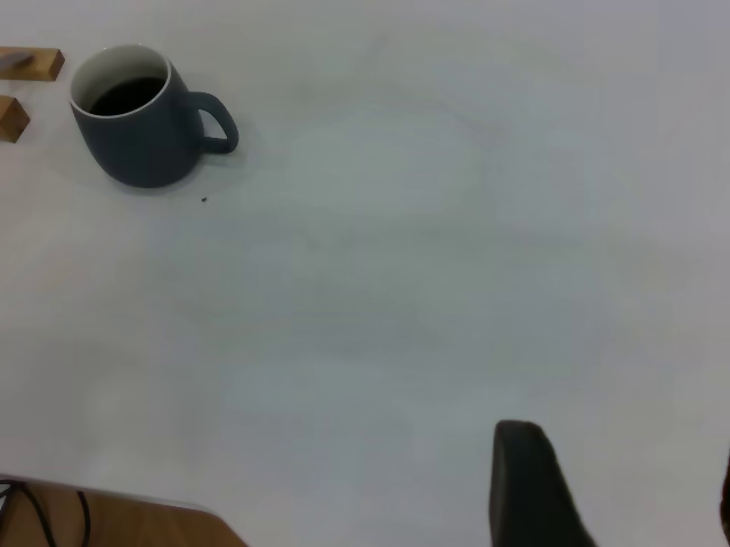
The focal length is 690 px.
The 3D distance between point (x=366, y=213) and point (x=432, y=223) comes to 5.6 centimetres.
The 3D distance between point (x=420, y=112) and point (x=57, y=399) comes to 38.7 centimetres.
The 3D distance between point (x=538, y=229) and point (x=196, y=38) comes to 38.9 centimetres.
Point (x=366, y=213) lies at roughly 58.3 centimetres from the camera.
Of point (x=106, y=445) and point (x=432, y=223), nearest the camera position is point (x=106, y=445).
In camera coordinates, point (x=196, y=38) has a depth of 69.6 centimetres.
Seen from the camera, point (x=420, y=112) lies at a depth of 63.6 centimetres.
Point (x=57, y=399) appears at a camera distance of 51.3 centimetres.
